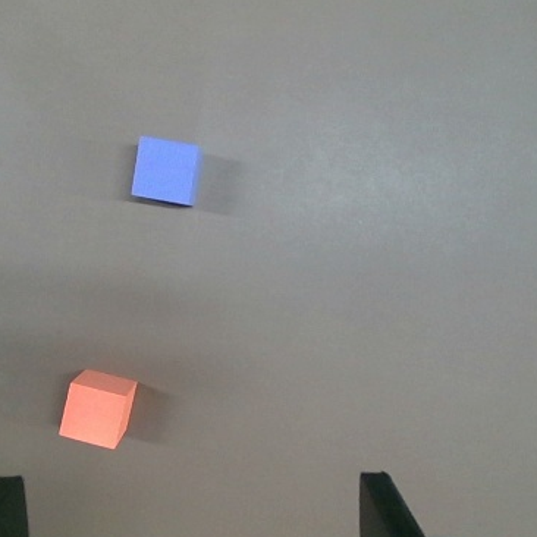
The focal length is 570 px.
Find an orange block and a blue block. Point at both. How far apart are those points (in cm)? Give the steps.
Orange block: at (99, 407), depth ≈ 59.9 cm
Blue block: at (166, 173), depth ≈ 56.8 cm
Offset in the image plane ≈ 25.2 cm
Depth offset = 59.9 - 56.8 = 3.1 cm
Total distance = √(offset in the image plane² + depth offset²) = √(25.2² + 3.1²) = 25.4 cm
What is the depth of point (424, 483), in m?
0.654
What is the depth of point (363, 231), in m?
0.623
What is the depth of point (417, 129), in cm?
60.8
